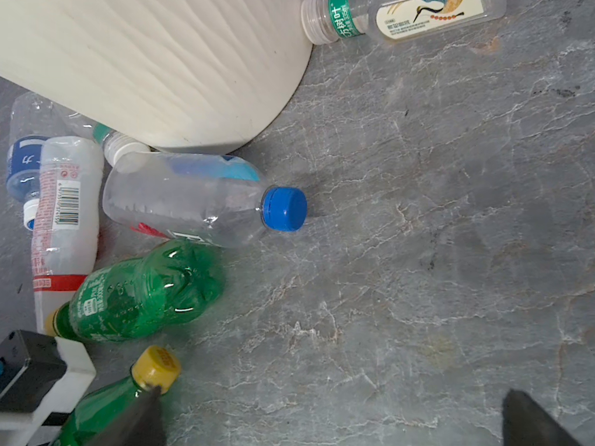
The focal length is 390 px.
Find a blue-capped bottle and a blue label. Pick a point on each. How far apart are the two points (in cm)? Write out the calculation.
Blue-capped bottle: pixel (203, 199), depth ≈ 28.5 cm
Blue label: pixel (187, 165), depth ≈ 30.2 cm
Difference in the image plane ≈ 3.0 cm
Depth difference = 30.2 − 28.5 = 1.7 cm
Distance = √(difference in the image plane² + depth difference²) = √(3.0² + 1.7²) = 3.4 cm
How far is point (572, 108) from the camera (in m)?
0.263
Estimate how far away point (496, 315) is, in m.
0.243
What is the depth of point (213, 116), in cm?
32.3
